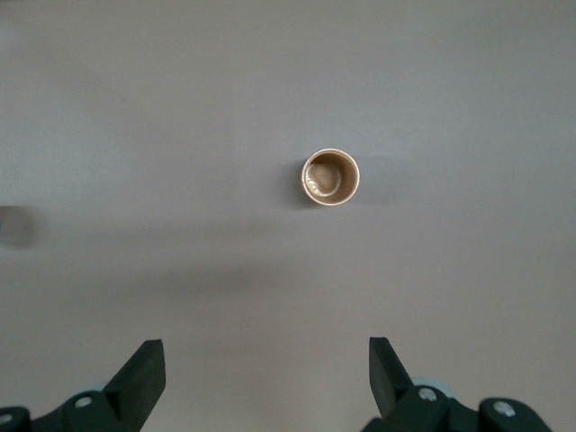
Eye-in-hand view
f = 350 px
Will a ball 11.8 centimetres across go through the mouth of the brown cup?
no
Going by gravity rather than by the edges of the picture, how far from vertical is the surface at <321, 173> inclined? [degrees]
82
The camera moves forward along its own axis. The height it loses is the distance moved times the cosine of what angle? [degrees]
6
